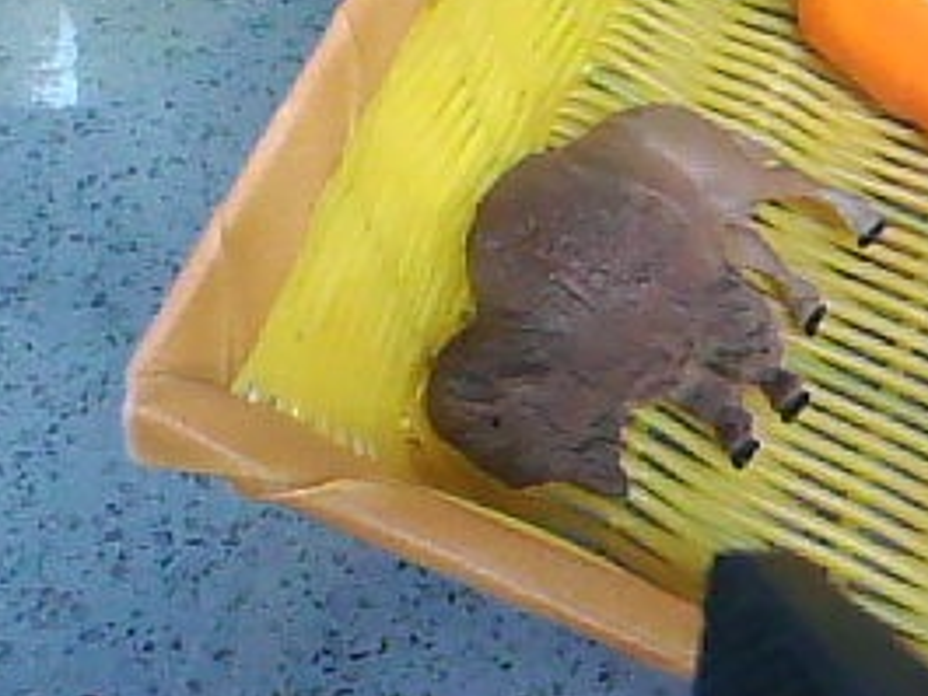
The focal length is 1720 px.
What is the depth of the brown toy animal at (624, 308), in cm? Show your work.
Actual size ≈ 5.9 cm
Opposite edges: (471, 241), (807, 388)
Size in the image = √((807 − 471)² + (388 − 241)²) = 367 px
Distance = focal length × actual size / size in the image = 1720 × 5.9 / 367 = 27.7 cm
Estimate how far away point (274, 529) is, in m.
0.30
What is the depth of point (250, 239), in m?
0.24
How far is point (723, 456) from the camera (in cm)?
29.5
